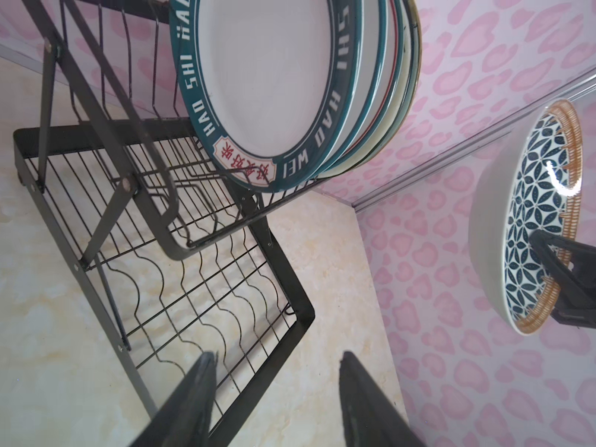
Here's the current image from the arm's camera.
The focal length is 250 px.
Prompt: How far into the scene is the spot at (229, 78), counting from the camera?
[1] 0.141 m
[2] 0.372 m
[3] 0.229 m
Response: [3]

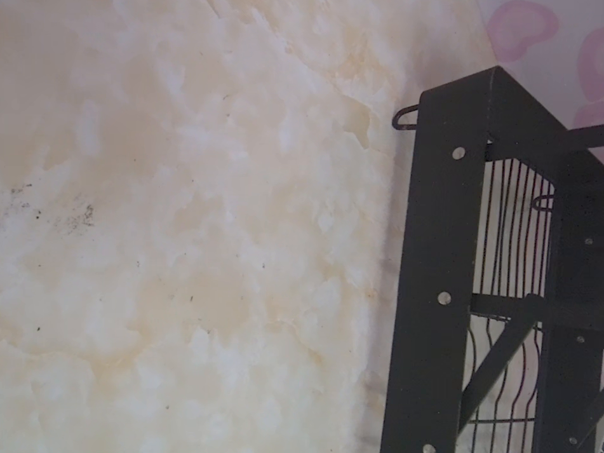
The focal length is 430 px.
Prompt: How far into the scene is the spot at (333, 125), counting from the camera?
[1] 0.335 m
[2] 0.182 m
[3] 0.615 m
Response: [1]

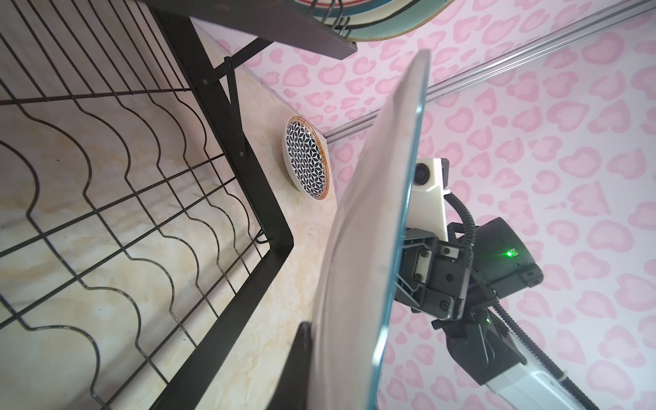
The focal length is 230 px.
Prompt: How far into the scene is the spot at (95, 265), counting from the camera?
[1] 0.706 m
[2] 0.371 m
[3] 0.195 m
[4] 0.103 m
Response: [3]

